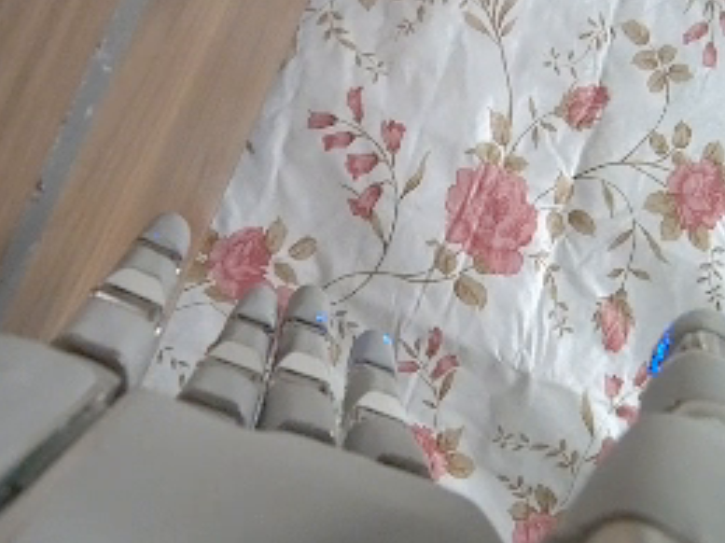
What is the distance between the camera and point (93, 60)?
198 mm

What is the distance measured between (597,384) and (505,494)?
4.48 inches

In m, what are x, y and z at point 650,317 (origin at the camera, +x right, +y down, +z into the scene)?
(0.241, 0.036, 0.516)

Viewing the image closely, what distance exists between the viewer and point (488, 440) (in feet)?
1.673

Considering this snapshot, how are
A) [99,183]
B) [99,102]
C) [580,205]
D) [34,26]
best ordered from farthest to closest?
[580,205] > [99,183] > [99,102] > [34,26]

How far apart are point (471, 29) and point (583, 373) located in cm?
27.7

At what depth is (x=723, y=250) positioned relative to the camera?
1.709 feet

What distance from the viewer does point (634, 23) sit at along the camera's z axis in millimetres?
536

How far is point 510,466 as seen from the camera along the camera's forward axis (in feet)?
1.680

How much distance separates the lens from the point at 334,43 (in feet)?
1.645

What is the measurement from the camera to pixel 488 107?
0.514 meters

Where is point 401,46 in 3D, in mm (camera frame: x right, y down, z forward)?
(32, -168, 507)

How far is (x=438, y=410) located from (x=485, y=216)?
151mm

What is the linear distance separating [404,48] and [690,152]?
0.257 meters

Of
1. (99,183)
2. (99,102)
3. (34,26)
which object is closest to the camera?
(34,26)

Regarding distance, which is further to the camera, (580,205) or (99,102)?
(580,205)

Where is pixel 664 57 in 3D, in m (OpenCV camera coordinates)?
(0.261, -0.170, 0.538)

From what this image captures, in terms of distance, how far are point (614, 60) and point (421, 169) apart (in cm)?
19.3

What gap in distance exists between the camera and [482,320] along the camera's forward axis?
50.1 cm

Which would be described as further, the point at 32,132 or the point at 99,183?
the point at 99,183

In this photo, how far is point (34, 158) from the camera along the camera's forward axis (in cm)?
18.7

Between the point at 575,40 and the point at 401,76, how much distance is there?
0.154 meters

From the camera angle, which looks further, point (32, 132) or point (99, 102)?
point (99, 102)
